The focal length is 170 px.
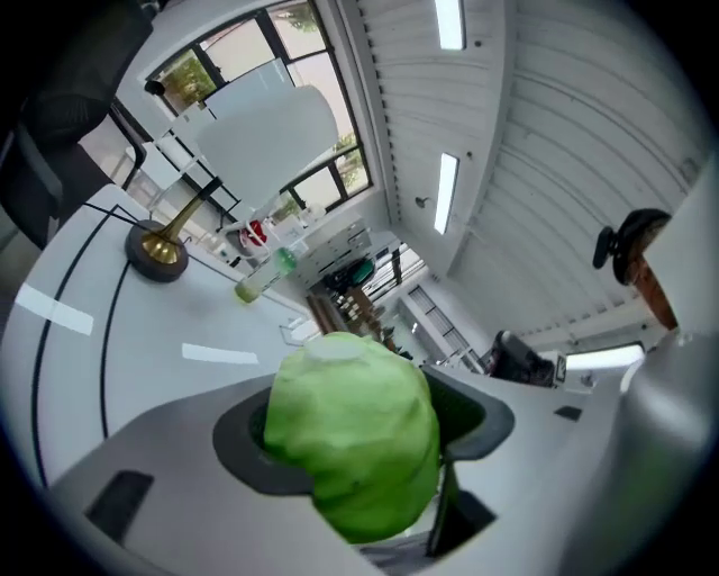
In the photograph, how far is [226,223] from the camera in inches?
77.71

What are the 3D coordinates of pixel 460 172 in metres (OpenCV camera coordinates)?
(1.197, -1.414, 1.680)

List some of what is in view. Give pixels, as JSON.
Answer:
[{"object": "cabbage", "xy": [354, 433]}]

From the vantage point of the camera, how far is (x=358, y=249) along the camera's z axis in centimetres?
362.3

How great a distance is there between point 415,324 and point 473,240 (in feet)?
11.163

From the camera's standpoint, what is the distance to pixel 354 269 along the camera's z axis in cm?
420.1

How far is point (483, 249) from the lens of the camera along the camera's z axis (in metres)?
2.194

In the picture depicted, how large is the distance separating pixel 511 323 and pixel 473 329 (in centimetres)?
200.5

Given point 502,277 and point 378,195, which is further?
point 378,195

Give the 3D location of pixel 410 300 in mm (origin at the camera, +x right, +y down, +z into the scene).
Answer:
(1488, 409, 5127)

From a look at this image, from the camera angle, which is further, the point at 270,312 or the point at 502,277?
the point at 502,277

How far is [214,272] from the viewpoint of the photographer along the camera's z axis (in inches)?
13.57

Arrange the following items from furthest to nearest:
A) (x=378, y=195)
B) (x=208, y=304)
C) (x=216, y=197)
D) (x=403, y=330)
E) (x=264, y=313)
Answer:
(x=403, y=330) → (x=378, y=195) → (x=216, y=197) → (x=264, y=313) → (x=208, y=304)

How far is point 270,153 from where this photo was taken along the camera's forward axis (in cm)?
17.9

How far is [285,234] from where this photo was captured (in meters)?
2.458

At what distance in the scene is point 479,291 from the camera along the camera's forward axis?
9.586 ft

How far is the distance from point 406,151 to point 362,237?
70.36 inches

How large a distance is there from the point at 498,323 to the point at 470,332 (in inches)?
62.84
